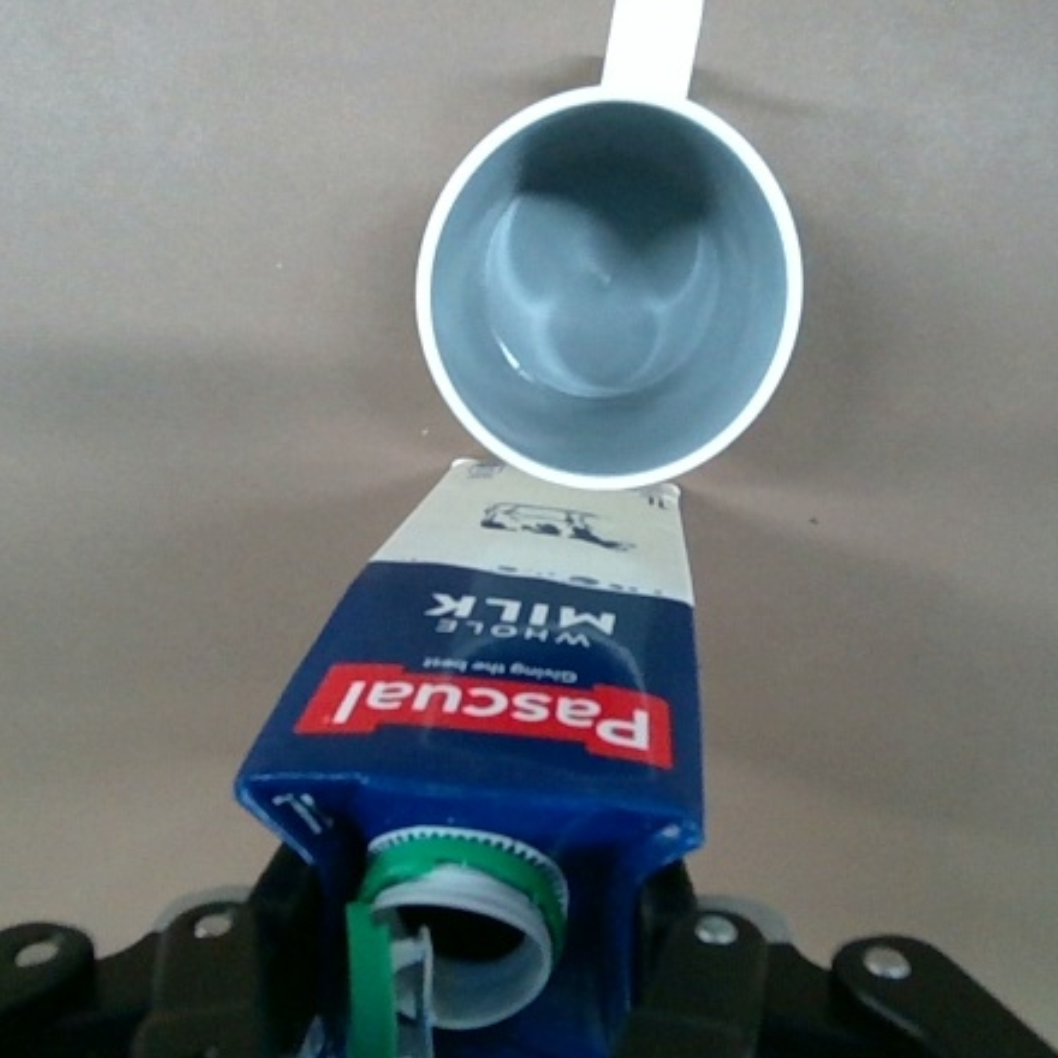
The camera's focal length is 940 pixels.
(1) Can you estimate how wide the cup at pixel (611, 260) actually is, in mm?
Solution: 77 millimeters
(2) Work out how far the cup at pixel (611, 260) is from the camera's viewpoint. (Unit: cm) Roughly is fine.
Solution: 28 centimeters
